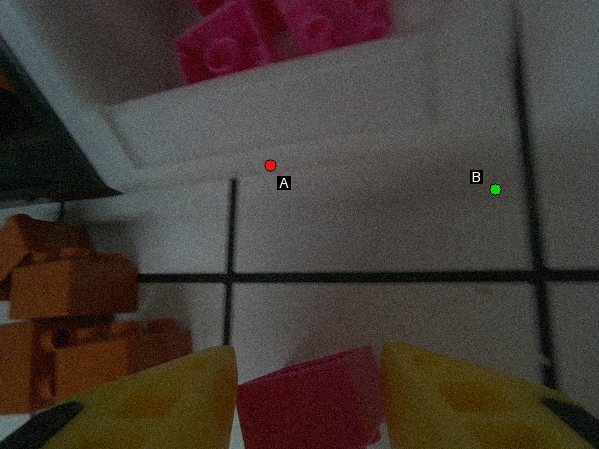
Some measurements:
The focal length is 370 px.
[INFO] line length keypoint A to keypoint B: 7 centimetres.
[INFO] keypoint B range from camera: 11 centimetres.
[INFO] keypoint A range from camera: 10 centimetres.
